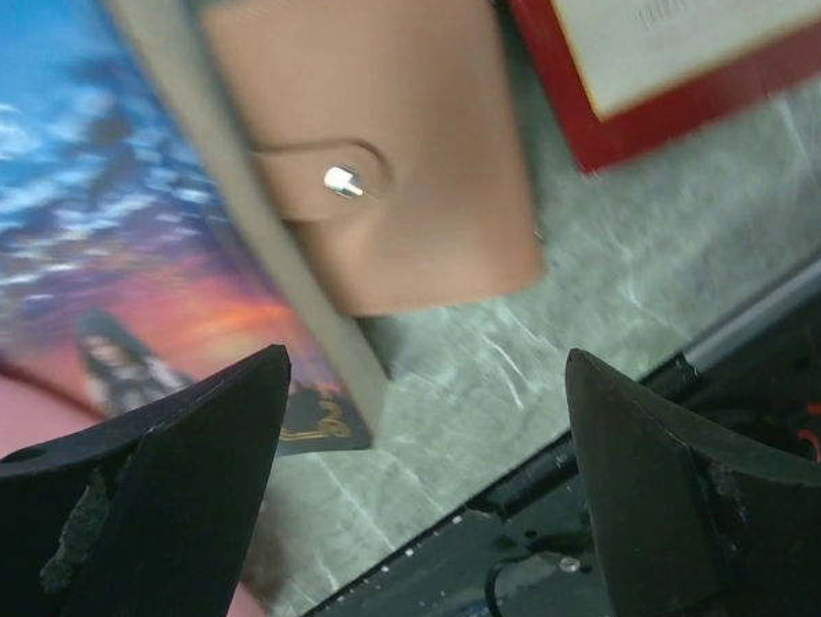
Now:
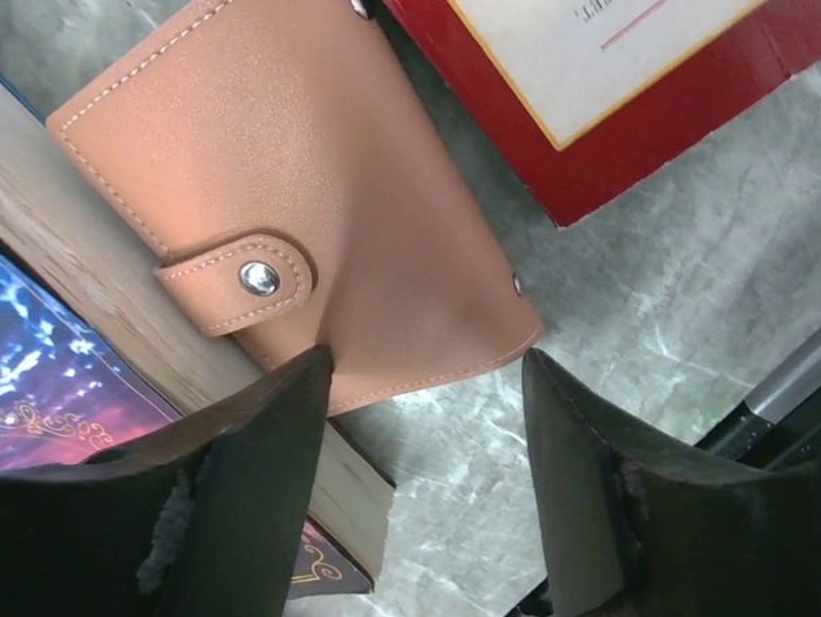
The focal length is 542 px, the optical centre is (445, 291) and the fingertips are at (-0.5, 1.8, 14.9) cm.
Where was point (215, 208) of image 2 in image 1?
[320, 117]
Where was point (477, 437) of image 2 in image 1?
[468, 345]
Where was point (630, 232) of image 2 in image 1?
[629, 197]
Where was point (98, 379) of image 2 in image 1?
[195, 229]
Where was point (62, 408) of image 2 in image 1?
[151, 249]
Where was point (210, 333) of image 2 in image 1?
[287, 216]
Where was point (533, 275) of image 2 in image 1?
[548, 216]
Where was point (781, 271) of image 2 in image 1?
[729, 248]
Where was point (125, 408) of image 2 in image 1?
[206, 259]
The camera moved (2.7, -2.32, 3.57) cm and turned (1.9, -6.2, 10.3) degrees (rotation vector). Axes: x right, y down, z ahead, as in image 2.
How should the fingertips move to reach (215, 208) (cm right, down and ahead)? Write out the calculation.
Match in image 1: (320, 117)
Lens distortion: small
Without the rotation = (320, 117) rotated by (-1.9, 6.2, -10.3) degrees = (355, 159)
Disparity in x = 355 - 215 = 140 px
Pixels from centre = 355 - 445 = -90 px
Depth = (focal length · move right - pixels from centre · move ahead) / disparity = (542 · 2.7 - (-90) · 3.57) / 140 = (1463.4 - (-321.3)) / 140 = 1784.7 / 140 = 12.7 cm
Right of the camera = (x - centre x) · depth / focal length = (215 - 445) · 12.7 / 542 = -5.4 cm
Down from the camera = (y - centre y) · depth / focal length = (208 - 291) · 12.7 / 542 = -1.9 cm
From the fingertips = (right, down, depth) - fingertips = (-5.4, -1.9, 12.7) - (-0.5, 1.8, 14.9) = (-4.9, -3.7, -2.2) cm
If I closed now, would that point be between the fingertips? no
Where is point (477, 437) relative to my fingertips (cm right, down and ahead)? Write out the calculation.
Match in image 1: (468, 345)
Lens distortion: small
Without the rotation = (468, 345) rotated by (-1.9, 6.2, -10.3) degrees = (538, 353)
Disparity in y = 353 - 437 = -84 px
Pixels from centre = 353 - 291 = 62 px
Depth = (focal length · move down - pixels from centre · move ahead) / disparity = (542 · (-2.32) - 62 · 3.57) / (-84) = (-1257.44 - 221.34) / (-84) = -1478.78 / (-84) = 17.6 cm
Right of the camera = (x - centre x) · depth / focal length = (477 - 445) · 17.6 / 542 = 1.0 cm
Down from the camera = (y - centre y) · depth / focal length = (437 - 291) · 17.6 / 542 = 4.7 cm
From the fingertips = (right, down, depth) - fingertips = (1.0, 4.7, 17.6) - (-0.5, 1.8, 14.9) = (1.5, 2.9, 2.7) cm
If I closed now, would that point be between the fingertips? no
